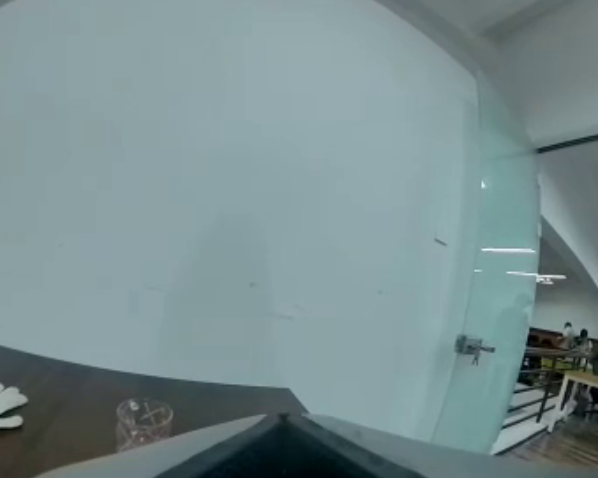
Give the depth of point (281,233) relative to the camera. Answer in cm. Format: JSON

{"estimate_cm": 85.8}

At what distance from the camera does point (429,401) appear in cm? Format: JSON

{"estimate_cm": 110.4}

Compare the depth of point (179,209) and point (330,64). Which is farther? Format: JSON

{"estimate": "point (330,64)"}

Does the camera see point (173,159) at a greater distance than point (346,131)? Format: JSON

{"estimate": false}

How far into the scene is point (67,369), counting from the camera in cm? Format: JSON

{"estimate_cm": 51.5}

